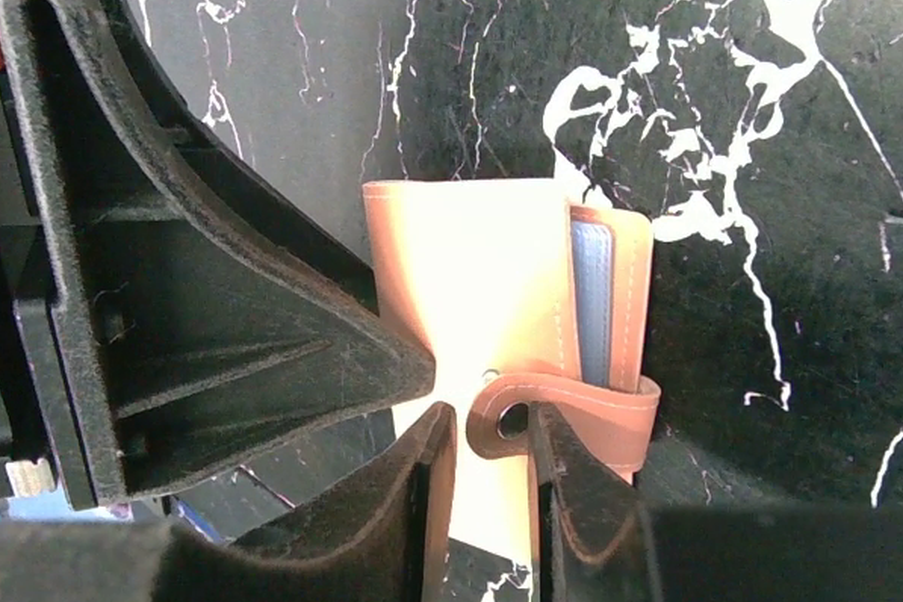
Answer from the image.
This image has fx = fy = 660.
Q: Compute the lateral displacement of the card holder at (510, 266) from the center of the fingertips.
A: right by 0.2 inches
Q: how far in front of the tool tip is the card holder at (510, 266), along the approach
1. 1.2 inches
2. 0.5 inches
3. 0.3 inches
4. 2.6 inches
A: 1
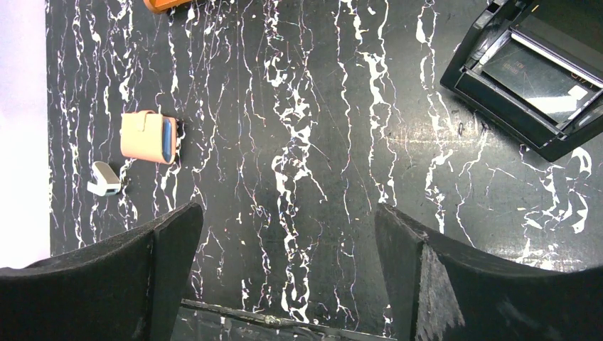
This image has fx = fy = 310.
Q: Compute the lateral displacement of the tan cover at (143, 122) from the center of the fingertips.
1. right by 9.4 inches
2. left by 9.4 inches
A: 2
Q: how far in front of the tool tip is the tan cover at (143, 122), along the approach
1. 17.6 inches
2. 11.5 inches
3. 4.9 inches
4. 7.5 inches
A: 2
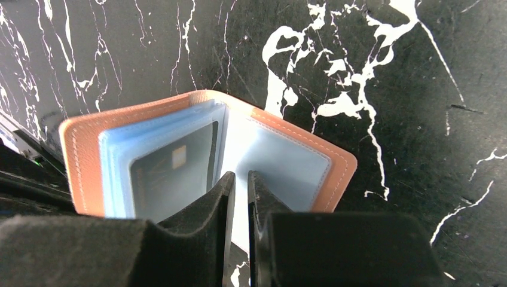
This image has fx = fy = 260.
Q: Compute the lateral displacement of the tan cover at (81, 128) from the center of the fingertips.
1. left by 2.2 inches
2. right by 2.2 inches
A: 1
